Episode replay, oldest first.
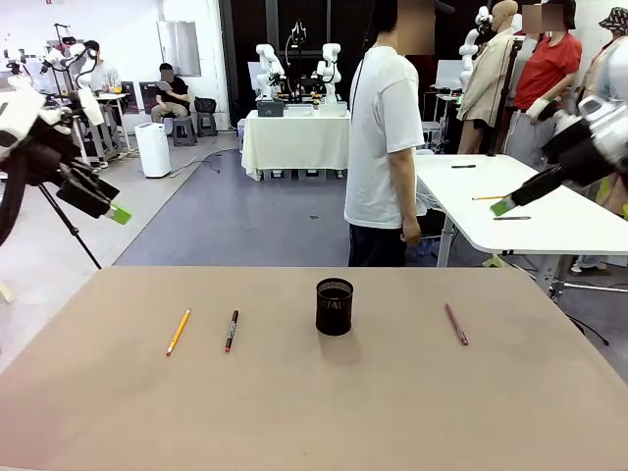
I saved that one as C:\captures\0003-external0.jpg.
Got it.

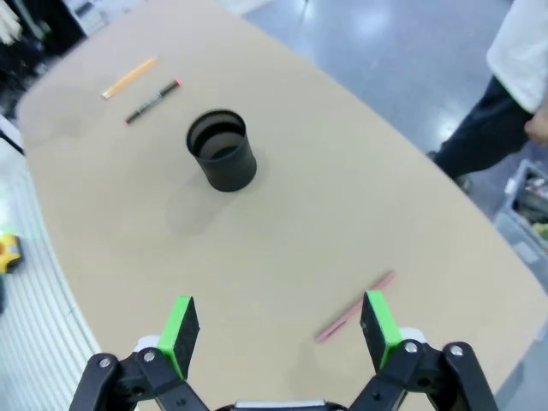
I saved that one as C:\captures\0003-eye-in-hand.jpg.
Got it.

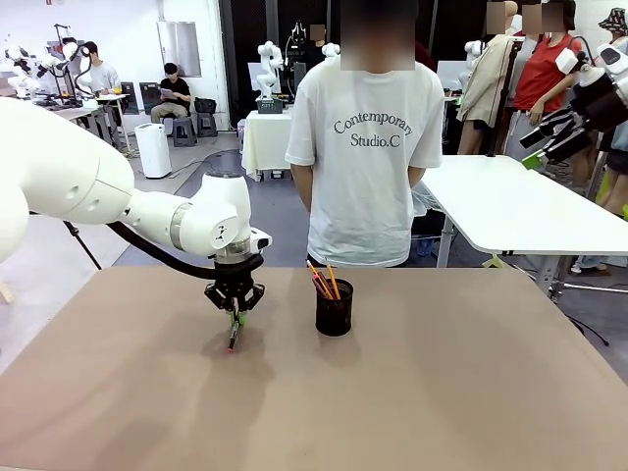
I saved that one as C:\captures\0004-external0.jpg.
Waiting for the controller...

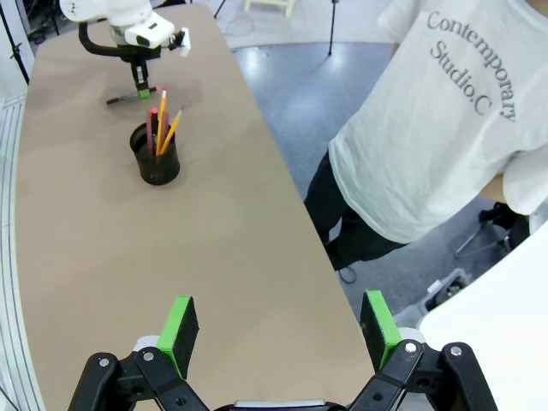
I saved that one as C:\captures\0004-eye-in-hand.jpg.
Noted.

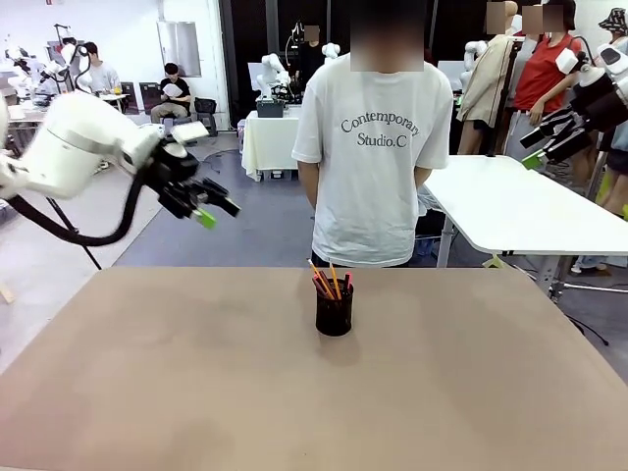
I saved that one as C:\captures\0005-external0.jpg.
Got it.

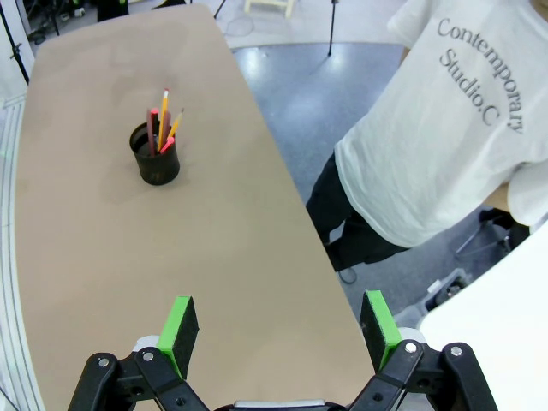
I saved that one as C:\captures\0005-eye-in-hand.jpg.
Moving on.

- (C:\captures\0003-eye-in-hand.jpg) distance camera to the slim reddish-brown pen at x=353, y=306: 16 inches
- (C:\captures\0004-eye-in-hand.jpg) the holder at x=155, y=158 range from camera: 20 inches
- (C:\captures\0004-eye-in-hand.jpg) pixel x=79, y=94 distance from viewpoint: 25 inches
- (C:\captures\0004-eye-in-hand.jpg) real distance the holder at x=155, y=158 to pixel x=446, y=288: 60 inches
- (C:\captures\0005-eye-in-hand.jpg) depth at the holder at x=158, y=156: 20 inches
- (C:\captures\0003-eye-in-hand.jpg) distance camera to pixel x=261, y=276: 17 inches
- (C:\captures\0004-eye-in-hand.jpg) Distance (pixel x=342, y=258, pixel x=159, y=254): 25 inches
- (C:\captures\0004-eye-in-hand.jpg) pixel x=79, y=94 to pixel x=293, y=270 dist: 26 inches
